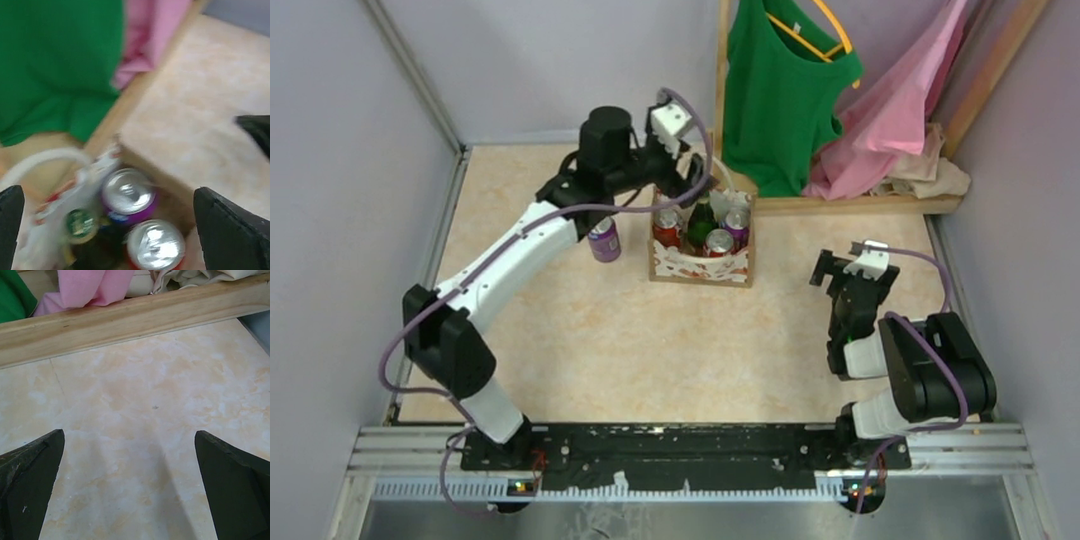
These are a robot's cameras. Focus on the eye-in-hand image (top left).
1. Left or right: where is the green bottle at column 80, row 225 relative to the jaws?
left
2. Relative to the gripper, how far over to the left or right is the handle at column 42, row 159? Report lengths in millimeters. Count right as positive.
-48
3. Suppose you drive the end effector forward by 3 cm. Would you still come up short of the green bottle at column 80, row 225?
Yes
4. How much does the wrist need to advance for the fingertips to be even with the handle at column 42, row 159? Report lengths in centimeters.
6.2
